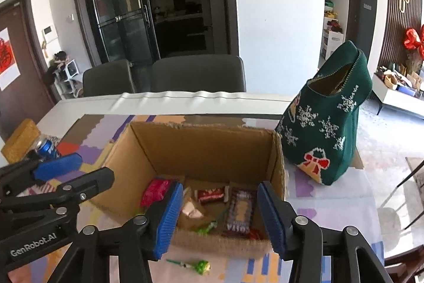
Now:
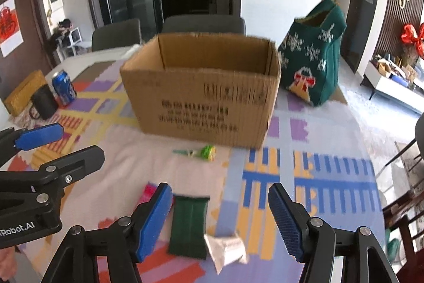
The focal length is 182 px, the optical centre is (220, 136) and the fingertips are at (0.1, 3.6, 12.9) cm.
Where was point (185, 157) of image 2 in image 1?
[180, 268]
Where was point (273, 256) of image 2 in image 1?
out of view
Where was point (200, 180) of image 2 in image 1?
out of view
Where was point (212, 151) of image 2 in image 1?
[207, 268]
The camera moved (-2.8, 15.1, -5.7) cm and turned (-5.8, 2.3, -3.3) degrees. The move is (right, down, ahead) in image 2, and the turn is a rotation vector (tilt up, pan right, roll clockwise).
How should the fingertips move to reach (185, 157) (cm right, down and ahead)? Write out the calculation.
In image 1: (180, 268)
Lens distortion: too large to triangulate
Estimated depth ≈ 31.1 cm
Right of the camera = (x - centre x) · depth / focal length = (185 - 220) · 31.1 / 182 = -6.0 cm
Down from the camera = (y - centre y) · depth / focal length = (157 - 136) · 31.1 / 182 = 3.6 cm
Offset = (right, down, depth) - fingertips = (-6.0, 3.6, 31.1) - (0.1, 3.6, 12.9) = (-6.1, 0.0, 18.2) cm
Between the fingers? no
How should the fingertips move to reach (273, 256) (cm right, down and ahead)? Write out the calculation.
In image 1: out of view, so can't triangulate
Estimated depth ≈ 20.0 cm
Right of the camera ≈ 7.3 cm
Down from the camera ≈ 16.4 cm
Offset = (right, down, depth) - fingertips = (7.3, 16.4, 20.0) - (0.1, 3.6, 12.9) = (7.2, 12.8, 7.1) cm
Between the fingers? no
